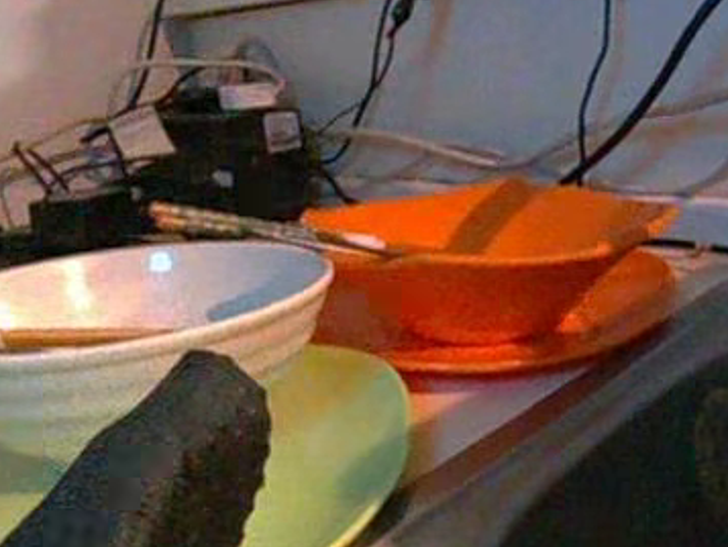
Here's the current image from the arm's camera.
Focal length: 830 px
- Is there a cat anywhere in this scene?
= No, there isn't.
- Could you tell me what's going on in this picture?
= Bowls and plates with utensils resting in the bowls sit on a light surface, with a tangle of cables and dark plugs or adapters behind them.
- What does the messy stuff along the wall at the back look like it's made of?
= It looks like plastic-coated cables and plastic plugs.
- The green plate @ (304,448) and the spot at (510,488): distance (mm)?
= 77
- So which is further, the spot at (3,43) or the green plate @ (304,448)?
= spot at (3,43)
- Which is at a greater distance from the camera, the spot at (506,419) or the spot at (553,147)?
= spot at (553,147)
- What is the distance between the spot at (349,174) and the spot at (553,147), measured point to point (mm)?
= 217
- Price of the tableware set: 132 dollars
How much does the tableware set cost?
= 132 dollars
